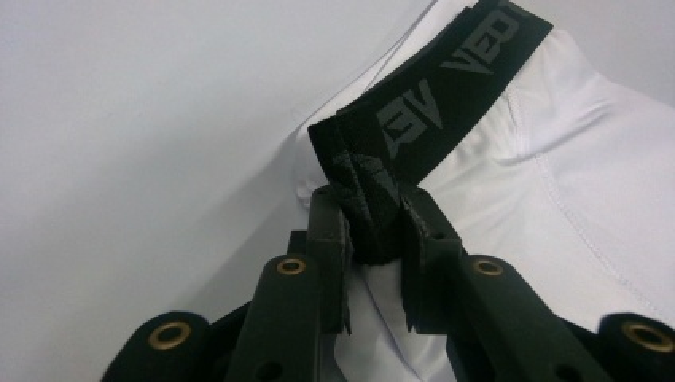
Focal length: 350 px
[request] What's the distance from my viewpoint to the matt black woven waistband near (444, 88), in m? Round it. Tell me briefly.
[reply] 0.13 m, roughly.
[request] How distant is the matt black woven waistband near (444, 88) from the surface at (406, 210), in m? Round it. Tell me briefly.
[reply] My estimate is 0.07 m.
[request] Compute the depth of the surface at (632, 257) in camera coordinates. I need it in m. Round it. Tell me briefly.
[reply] Looks like 0.12 m.
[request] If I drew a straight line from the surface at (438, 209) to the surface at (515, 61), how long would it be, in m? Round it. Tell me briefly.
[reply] I'd say 0.11 m.
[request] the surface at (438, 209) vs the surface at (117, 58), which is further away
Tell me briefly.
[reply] The surface at (117, 58), by depth.
